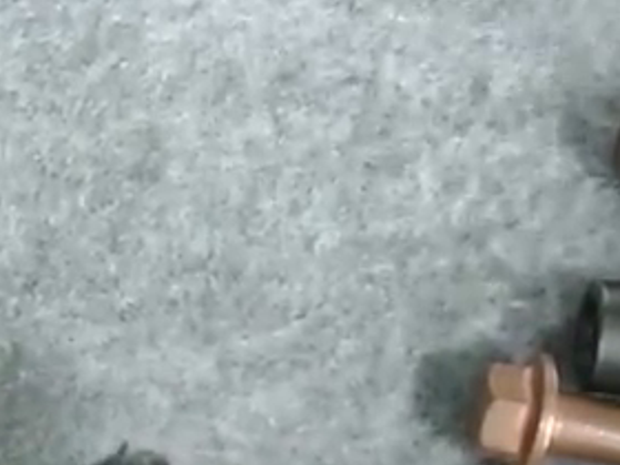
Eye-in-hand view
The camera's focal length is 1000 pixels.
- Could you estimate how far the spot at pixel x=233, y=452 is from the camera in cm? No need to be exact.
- 17cm
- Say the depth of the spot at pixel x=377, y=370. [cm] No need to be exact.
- 18cm
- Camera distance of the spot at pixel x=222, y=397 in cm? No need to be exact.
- 17cm
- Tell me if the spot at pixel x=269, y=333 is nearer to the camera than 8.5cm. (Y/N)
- N
